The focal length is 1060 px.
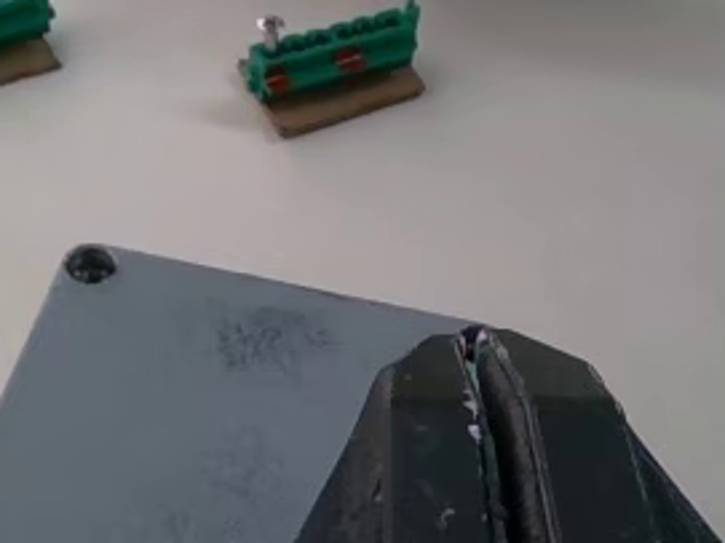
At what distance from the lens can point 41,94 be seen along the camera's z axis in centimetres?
26.3

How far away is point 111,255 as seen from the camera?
6.22 inches

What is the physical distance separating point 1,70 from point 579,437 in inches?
8.78

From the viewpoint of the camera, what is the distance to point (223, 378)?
0.480 feet

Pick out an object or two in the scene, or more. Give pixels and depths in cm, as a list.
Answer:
- lid (185, 530): 13.1 cm

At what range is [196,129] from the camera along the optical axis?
26.3 centimetres

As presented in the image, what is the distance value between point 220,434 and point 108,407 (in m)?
0.016

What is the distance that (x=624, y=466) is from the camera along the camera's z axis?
72mm

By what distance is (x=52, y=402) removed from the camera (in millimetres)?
141

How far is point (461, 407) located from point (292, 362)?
0.251 ft

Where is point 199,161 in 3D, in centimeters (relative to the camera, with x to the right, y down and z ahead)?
(-3.9, -2.6, 25.6)

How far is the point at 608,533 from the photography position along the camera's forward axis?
66 mm

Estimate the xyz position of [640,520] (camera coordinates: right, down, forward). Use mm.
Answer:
(18, 16, 67)

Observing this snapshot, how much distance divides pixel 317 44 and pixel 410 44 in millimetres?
25

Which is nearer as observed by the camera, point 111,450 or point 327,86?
point 111,450

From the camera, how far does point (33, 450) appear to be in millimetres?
136

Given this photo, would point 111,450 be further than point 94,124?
No
